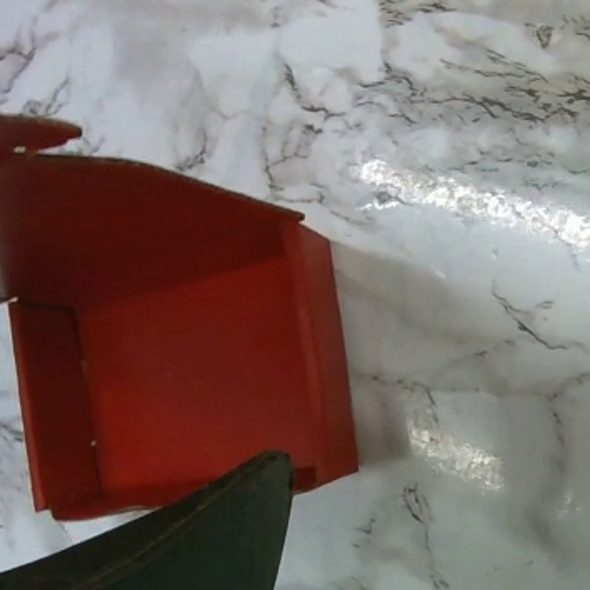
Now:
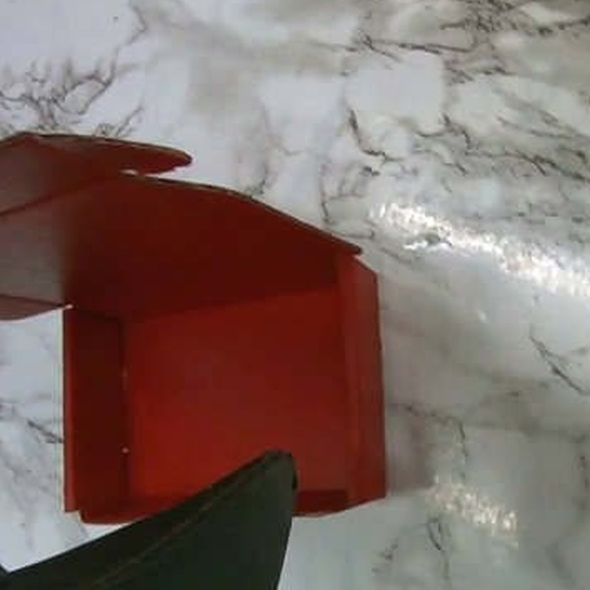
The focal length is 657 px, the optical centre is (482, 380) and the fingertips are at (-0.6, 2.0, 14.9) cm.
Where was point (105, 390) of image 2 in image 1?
[64, 383]
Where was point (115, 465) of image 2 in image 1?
[84, 459]
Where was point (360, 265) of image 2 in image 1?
[309, 232]
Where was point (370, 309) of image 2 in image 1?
[325, 277]
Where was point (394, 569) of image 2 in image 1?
[374, 543]
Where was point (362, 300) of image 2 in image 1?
[313, 269]
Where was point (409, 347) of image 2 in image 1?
[369, 313]
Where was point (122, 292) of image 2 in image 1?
[64, 280]
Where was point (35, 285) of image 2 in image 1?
out of view
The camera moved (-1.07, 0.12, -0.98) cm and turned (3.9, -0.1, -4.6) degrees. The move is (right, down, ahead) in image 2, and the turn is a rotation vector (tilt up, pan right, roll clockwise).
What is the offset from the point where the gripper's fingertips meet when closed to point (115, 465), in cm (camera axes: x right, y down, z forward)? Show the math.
In image 1: (84, 459)
Lens distortion: small
Corrected for the turn = (84, 459) rotated by (-3.9, 0.1, 4.6) degrees = (75, 472)
Disparity in x = 75 - 115 = -40 px
Pixels from centre = 75 - 482 = -407 px
Depth = (focal length * move right - pixels from centre * move ahead) / disparity = (657 * (-1.07) - (-407) * (-0.98)) / (-40) = (-702.99 - 398.86) / (-40) = -1101.85 / (-40) = 27.5 cm
Right of the camera = (x - centre x) * depth / focal length = (115 - 482) * 27.5 / 657 = -15.4 cm
Down from the camera = (y - centre y) * depth / focal length = (465 - 380) * 27.5 / 657 = 3.6 cm
From the fingertips = (right, down, depth) - fingertips = (-15.4, 3.6, 27.5) - (-0.6, 2.0, 14.9) = (-14.8, 1.6, 12.6) cm
Between the fingers? no
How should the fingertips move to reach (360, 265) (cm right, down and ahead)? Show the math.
In image 1: (309, 232)
Lens distortion: small
Corrected for the turn = (309, 232) rotated by (-3.9, 0.1, 4.6) degrees = (323, 265)
Disparity in x = 323 - 360 = -37 px
Pixels from centre = 323 - 482 = -159 px
Depth = (focal length * move right - pixels from centre * move ahead) / disparity = (657 * (-1.07) - (-159) * (-0.98)) / (-37) = (-702.99 - 155.82) / (-37) = -858.81 / (-37) = 23.2 cm
Right of the camera = (x - centre x) * depth / focal length = (360 - 482) * 23.2 / 657 = -4.3 cm
Down from the camera = (y - centre y) * depth / focal length = (265 - 380) * 23.2 / 657 = -4.1 cm
From the fingertips = (right, down, depth) - fingertips = (-4.3, -4.1, 23.2) - (-0.6, 2.0, 14.9) = (-3.7, -6.1, 8.3) cm
Between the fingers? no
